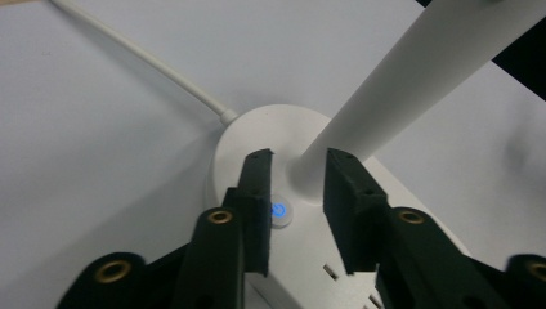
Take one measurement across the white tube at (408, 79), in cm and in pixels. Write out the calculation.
True span ≈ 2.0 cm
Edges: (388, 53), (430, 106)
Apparent span = √((430 - 388)² + (106 - 53)²) = 68 px
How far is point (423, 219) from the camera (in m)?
0.068
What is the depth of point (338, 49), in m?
0.287
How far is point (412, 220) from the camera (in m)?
0.069
